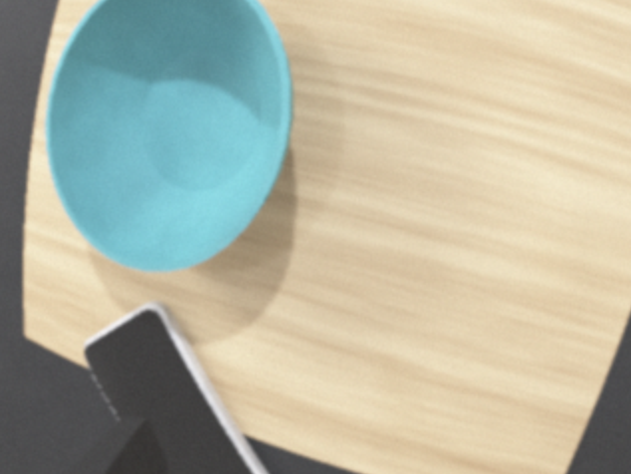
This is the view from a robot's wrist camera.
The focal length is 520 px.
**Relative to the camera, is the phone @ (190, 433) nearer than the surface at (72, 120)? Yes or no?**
no

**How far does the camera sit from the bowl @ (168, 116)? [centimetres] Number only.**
22.6

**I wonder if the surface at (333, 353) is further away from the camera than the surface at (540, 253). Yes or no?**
yes

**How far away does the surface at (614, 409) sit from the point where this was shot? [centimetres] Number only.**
18.6

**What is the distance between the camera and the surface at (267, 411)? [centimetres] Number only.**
23.8

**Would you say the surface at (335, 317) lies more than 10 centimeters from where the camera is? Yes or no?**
yes

